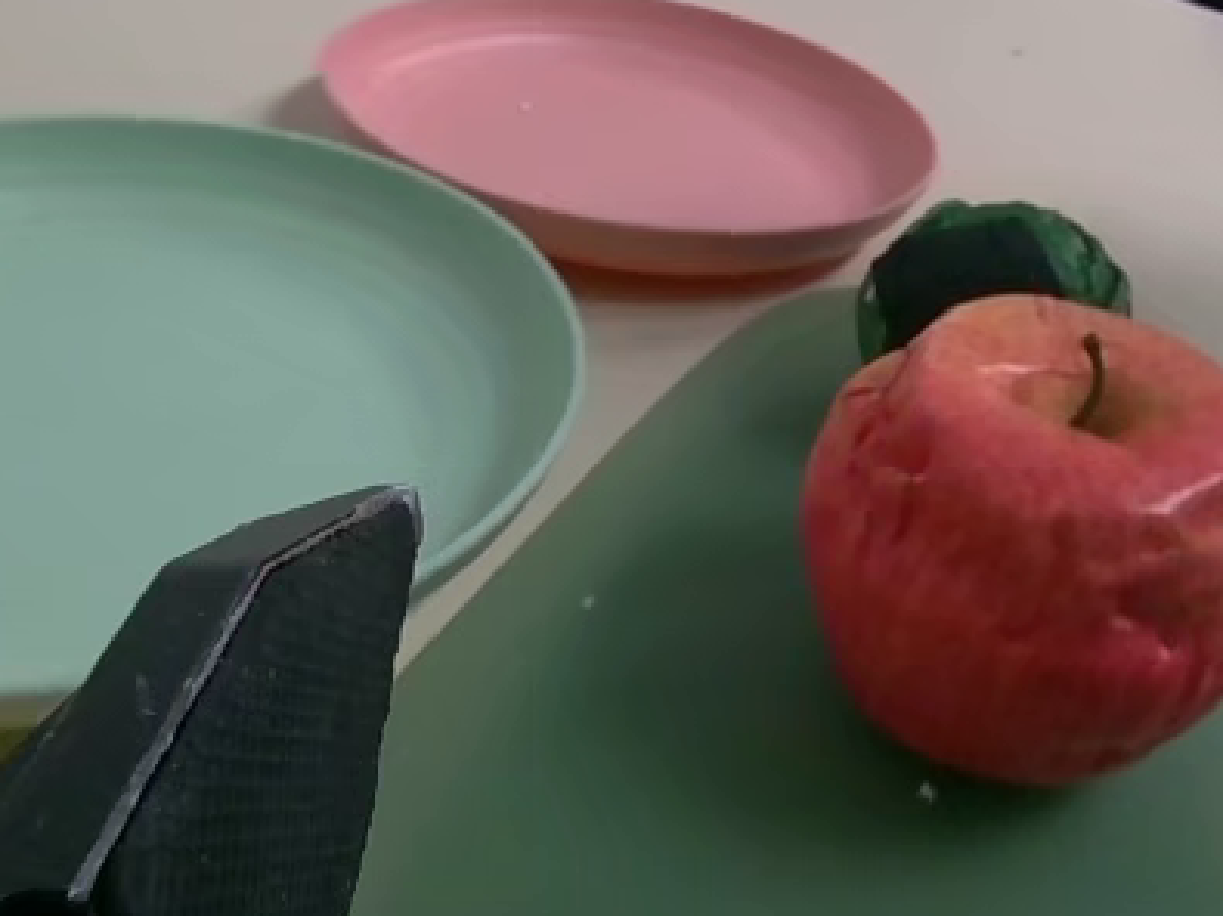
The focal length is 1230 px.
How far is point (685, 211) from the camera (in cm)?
36.8
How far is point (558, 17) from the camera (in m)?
0.46
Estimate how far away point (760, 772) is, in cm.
20.4
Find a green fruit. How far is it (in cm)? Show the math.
Position in the image: (961, 255)
Edge pixels: (858, 289), (1099, 246)
Span in pixels = sqrt((1099 - 858)^2 + (289 - 246)^2) = 245 px
True span ≈ 5.3 cm
Depth = focal length * true span / span in pixels = 1230 * 5.3 / 245 = 26.6 cm
